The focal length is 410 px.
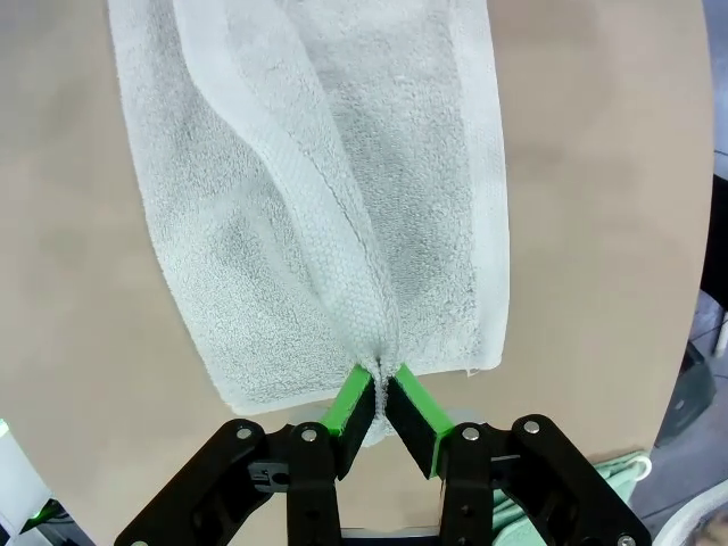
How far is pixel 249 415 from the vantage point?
0.249m

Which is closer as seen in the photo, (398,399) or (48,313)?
(398,399)

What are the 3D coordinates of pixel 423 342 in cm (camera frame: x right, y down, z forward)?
(3.2, 3.5, 23.0)

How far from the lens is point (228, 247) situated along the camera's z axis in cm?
20.6

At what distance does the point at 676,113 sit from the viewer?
0.180 m

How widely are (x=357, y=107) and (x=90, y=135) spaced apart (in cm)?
14.8

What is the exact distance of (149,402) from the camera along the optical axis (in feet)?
0.805

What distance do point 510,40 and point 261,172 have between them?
140 millimetres

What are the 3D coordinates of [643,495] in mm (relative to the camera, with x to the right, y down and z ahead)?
(1506, 1171, 1654)

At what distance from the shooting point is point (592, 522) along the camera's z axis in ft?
0.222

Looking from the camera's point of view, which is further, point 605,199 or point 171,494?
point 605,199

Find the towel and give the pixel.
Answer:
[319,171]

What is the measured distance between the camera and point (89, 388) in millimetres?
242

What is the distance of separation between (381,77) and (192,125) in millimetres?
95

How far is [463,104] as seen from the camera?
0.182 metres

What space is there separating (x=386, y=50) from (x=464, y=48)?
38 mm

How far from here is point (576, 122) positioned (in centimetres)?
18.5

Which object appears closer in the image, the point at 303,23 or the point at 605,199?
the point at 303,23
